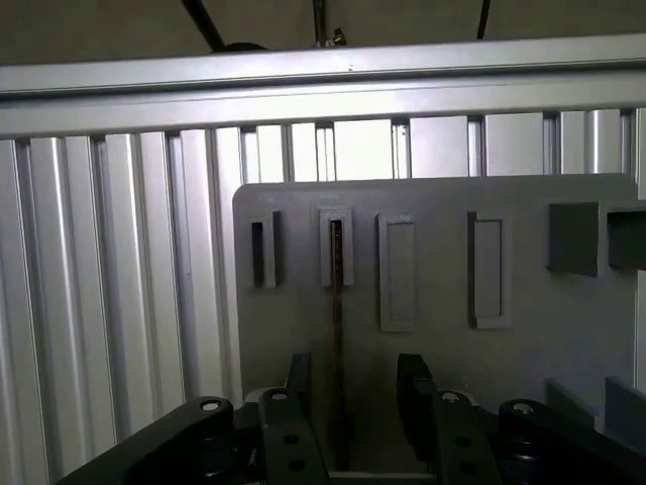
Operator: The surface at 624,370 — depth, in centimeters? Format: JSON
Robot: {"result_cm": 20.8}
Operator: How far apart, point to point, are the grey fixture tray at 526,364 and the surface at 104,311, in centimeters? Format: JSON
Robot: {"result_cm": 22.5}
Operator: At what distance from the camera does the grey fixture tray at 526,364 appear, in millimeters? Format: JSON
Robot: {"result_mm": 207}
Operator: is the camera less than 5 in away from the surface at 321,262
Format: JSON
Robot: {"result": false}
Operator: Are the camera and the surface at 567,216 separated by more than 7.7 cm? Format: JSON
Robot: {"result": true}
